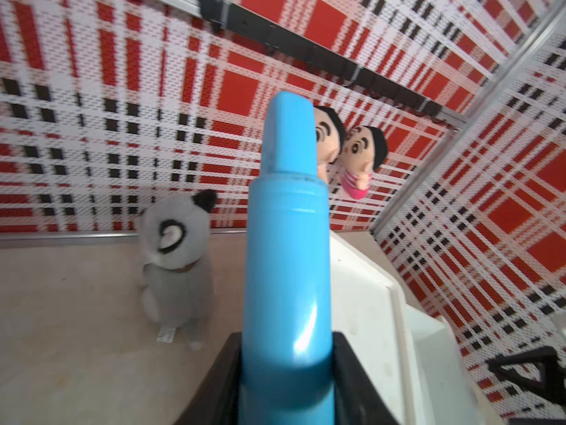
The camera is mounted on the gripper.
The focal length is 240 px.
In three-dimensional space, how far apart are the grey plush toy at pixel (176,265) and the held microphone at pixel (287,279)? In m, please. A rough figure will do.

0.36 metres.

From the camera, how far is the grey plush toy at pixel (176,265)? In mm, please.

384 millimetres.

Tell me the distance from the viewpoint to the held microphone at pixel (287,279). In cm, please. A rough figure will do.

8 centimetres.

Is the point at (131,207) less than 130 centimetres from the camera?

Yep.

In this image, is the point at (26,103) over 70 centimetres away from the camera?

Nope.

